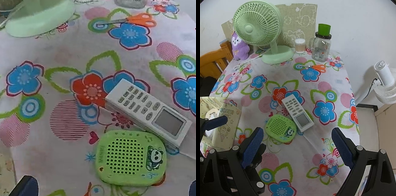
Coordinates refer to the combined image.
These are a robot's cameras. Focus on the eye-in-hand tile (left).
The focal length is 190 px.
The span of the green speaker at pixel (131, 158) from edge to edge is 0.093 m.
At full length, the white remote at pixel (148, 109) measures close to 0.122 m.
